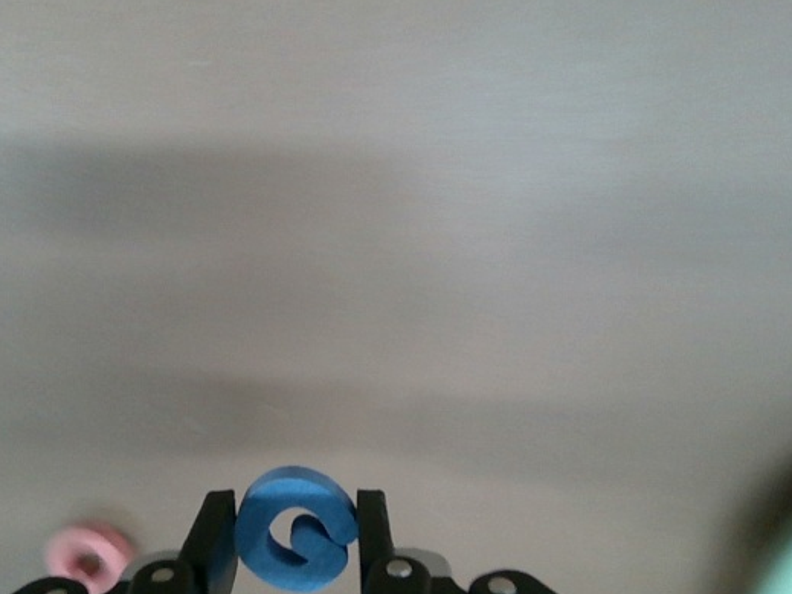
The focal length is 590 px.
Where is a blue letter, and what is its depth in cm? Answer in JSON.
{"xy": [296, 532], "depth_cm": 15.2}
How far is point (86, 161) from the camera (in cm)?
21.5
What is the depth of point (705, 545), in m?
0.245
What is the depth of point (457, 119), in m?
0.207
